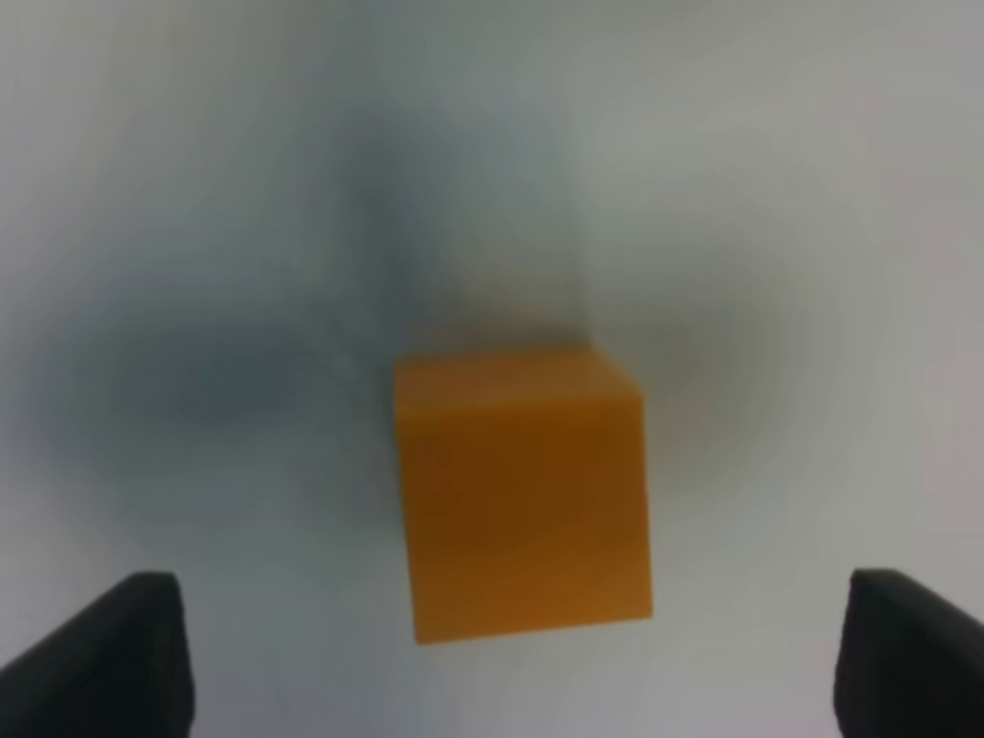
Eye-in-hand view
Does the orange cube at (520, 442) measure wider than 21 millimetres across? Yep
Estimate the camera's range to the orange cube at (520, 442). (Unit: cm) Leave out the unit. 16
